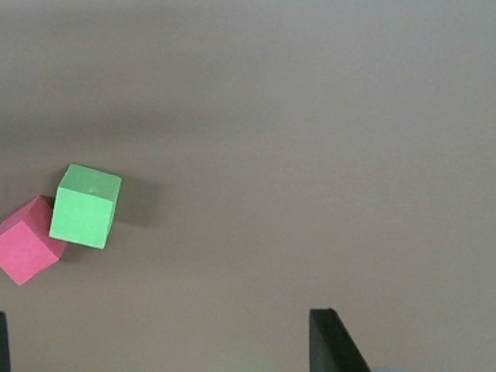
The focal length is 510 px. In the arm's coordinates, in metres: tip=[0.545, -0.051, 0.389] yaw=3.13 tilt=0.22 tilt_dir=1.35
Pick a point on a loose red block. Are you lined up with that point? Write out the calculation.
Loose red block: at (24, 240)
Going straight down, the gripper lands at: (196, 67)
Offset right in the image: about -0.181 m
Offset up in the image: about -0.173 m
Image right, in the arm's axes = (cos(yaw), sin(yaw)) = (cos(3.13), sin(3.13)) = (-1.000, 0.012)
Image up, in the arm's axes = (-sin(yaw), cos(yaw)) = (-0.012, -1.000)
Move = offset right * image right + offset up * image up = -0.181 * (-1.000, 0.012) + (-0.173) * (-0.012, -1.000) = (0.183, 0.171) m
New position = tip + move = (0.545, -0.051) + (0.183, 0.171) = (0.728, 0.120) m
Length of the move = sqrt(0.183^2 + 0.171^2) = 0.250 m
Lined up (within 0.02 m)? 0.250 >= 0.02, so no
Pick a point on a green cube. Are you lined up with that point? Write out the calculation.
Green cube: at (85, 205)
Going straight down, the gripper lands at: (196, 67)
Offset right in the image: about -0.112 m
Offset up in the image: about -0.132 m
Image right, in the arm's axes = (cos(yaw), sin(yaw)) = (cos(3.13), sin(3.13)) = (-1.000, 0.012)
Image up, in the arm's axes = (-sin(yaw), cos(yaw)) = (-0.012, -1.000)
Move = offset right * image right + offset up * image up = -0.112 * (-1.000, 0.012) + (-0.132) * (-0.012, -1.000) = (0.114, 0.131) m
New position = tip + move = (0.545, -0.051) + (0.114, 0.131) = (0.659, 0.080) m
Length of the move = sqrt(0.114^2 + 0.131^2) = 0.174 m
Lined up (within 0.02 m)? 0.174 >= 0.02, so no
